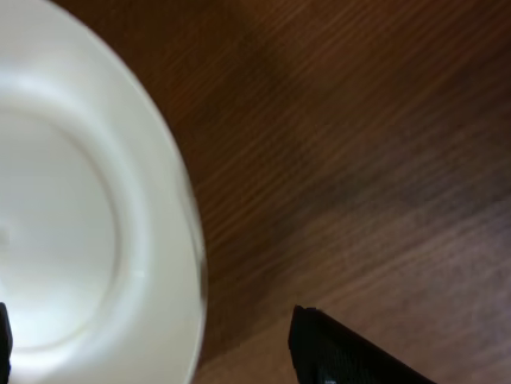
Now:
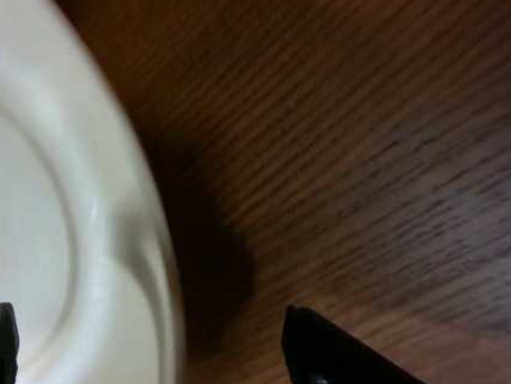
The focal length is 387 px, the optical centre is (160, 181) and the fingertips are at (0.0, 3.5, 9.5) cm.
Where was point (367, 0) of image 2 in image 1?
[321, 74]
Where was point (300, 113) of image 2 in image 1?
[279, 146]
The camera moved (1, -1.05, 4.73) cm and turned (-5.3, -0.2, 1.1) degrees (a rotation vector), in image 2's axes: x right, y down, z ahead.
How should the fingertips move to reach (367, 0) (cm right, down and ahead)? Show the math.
Same point in image 1: (321, 74)
Lens distortion: small
With the camera's turn undone = (321, 74) rotated by (5.3, 0.2, -1.1) degrees = (325, 31)
Disparity in x = 325 - 367 = -42 px
Pixels from centre = 325 - 160 = 165 px
Depth = (focal length * move right - pixels from centre * move ahead) / disparity = (387 * 1 - 165 * 4.73) / (-42) = (387 - 780.45) / (-42) = -393.45 / (-42) = 9.4 cm
Right of the camera = (x - centre x) * depth / focal length = (367 - 160) * 9.4 / 387 = 5.0 cm
Down from the camera = (y - centre y) * depth / focal length = (0 - 181) * 9.4 / 387 = -4.4 cm
From the fingertips = (right, down, depth) - fingertips = (5.0, -4.4, 9.4) - (0.0, 3.5, 9.5) = (5.0, -7.9, -0.1) cm
Between the fingers? no
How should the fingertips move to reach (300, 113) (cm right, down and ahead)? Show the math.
Same point in image 1: (279, 146)
Lens distortion: small
With the camera's turn undone = (279, 146) rotated by (5.3, 0.2, -1.1) degrees = (281, 107)
Disparity in x = 281 - 300 = -19 px
Pixels from centre = 281 - 160 = 121 px
Depth = (focal length * move right - pixels from centre * move ahead) / disparity = (387 * 1 - 121 * 4.73) / (-19) = (387 - 572.33) / (-19) = -185.33 / (-19) = 9.8 cm
Right of the camera = (x - centre x) * depth / focal length = (300 - 160) * 9.8 / 387 = 3.5 cm
Down from the camera = (y - centre y) * depth / focal length = (113 - 181) * 9.8 / 387 = -1.7 cm
From the fingertips = (right, down, depth) - fingertips = (3.5, -1.7, 9.8) - (0.0, 3.5, 9.5) = (3.5, -5.2, 0.3) cm
Between the fingers? no
